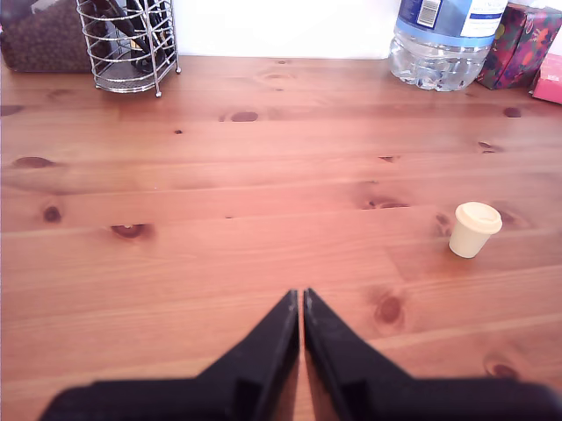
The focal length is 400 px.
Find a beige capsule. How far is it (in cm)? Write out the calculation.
Location: (474, 228)
Edge pixels: (450, 248), (490, 206)
Size in the image = √((490 - 450)² + (248 - 206)²) = 58 px
Actual size ≈ 4.9 cm
Distance = focal length · actual size / size in the image = 400 · 4.9 / 58 = 33.8 cm
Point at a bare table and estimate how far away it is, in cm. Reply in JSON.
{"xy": [220, 246], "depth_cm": 34.1}
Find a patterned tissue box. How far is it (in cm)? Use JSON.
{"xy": [526, 45], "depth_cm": 63.0}
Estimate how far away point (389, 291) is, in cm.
31.9
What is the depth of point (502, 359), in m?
0.28
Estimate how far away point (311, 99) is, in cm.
58.3
